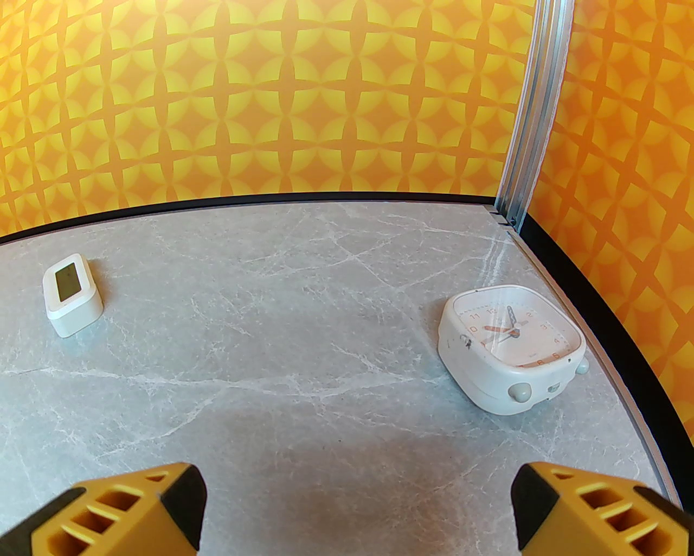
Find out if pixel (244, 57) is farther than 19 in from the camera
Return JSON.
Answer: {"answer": false}
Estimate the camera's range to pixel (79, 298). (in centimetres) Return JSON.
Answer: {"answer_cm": 23.1}
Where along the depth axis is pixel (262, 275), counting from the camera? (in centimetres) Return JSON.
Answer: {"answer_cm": 30.5}
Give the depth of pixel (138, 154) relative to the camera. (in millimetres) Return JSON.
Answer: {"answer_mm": 365}
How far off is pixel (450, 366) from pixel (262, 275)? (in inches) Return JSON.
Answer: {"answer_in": 6.8}
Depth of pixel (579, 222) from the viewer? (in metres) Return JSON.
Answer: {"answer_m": 0.365}
